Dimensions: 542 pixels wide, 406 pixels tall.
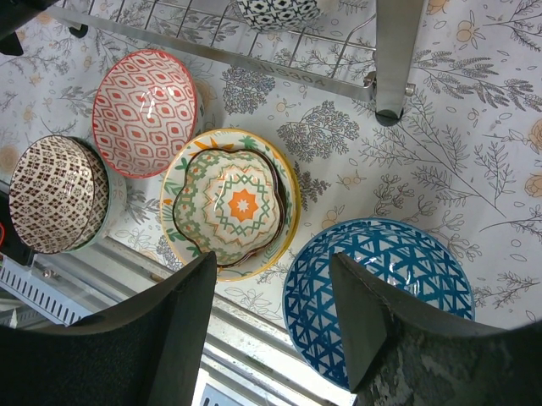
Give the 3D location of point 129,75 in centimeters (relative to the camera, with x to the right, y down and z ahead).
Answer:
(-14.2, -12.9, 32.3)

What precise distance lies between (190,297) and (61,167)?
0.280 m

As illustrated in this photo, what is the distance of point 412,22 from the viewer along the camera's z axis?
0.461 ft

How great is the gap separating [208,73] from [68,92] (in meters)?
0.197

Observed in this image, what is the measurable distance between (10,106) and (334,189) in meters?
0.445

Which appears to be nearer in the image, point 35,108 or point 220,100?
point 220,100

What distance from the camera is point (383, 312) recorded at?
77mm

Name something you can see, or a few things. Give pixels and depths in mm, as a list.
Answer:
- blue lattice-patterned bowl (381,262): 248 mm

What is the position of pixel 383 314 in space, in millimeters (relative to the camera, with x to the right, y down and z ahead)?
(25, 25, 77)

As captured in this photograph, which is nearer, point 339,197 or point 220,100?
point 339,197

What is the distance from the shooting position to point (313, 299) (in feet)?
0.815

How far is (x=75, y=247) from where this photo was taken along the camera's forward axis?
0.319m

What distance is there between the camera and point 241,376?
12.91 inches

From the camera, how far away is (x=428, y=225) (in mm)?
277

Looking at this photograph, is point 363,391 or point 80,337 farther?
point 363,391

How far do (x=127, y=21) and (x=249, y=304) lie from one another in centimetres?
34.7

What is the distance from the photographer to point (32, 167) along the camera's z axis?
0.330m

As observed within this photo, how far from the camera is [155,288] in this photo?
0.094 metres
